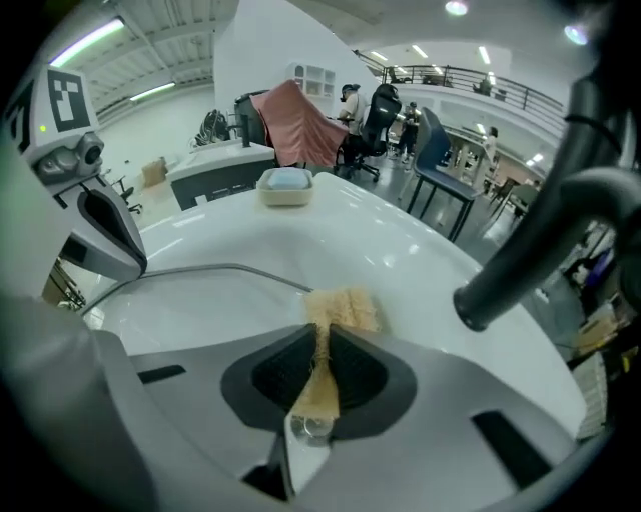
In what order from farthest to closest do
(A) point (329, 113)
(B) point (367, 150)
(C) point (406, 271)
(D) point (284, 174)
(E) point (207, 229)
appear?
(A) point (329, 113), (B) point (367, 150), (D) point (284, 174), (E) point (207, 229), (C) point (406, 271)

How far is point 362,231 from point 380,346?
116 millimetres

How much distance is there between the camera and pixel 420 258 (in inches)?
5.18

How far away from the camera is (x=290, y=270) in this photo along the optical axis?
155 mm

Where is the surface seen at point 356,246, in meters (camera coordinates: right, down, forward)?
(0.033, -0.007, 0.147)

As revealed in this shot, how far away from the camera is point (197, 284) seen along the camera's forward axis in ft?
0.426

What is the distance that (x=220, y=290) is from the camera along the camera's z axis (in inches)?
5.65

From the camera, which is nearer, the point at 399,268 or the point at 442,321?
the point at 442,321

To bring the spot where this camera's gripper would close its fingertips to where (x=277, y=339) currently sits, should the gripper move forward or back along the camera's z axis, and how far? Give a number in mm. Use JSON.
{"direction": "back", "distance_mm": 29}

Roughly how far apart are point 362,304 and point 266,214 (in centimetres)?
14.6

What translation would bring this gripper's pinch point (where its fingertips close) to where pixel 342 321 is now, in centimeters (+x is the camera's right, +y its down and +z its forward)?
(2.2, 0.1, 0.7)

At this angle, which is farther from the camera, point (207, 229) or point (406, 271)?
point (207, 229)

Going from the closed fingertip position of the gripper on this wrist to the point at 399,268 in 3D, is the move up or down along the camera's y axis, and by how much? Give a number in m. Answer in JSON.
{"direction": "up", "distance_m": 0.040}

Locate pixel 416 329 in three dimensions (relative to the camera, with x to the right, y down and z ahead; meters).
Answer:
(0.070, 0.057, 0.095)

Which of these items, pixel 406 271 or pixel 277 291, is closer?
pixel 406 271

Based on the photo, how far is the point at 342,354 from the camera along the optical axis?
0.090 m

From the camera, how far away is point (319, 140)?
3.322 feet

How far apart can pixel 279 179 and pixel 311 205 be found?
59 millimetres

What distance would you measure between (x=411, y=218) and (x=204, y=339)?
0.909ft

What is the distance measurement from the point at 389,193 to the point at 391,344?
176.9cm

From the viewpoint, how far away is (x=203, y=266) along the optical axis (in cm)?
13.2

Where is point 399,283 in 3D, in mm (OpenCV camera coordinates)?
(64, 25, 118)

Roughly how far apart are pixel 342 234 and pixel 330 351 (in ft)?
0.362

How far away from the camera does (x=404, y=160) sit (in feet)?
9.430

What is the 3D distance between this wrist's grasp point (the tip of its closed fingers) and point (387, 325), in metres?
0.058

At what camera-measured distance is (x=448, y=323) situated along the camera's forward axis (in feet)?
0.294

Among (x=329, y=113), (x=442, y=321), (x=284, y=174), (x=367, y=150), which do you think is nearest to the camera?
(x=442, y=321)
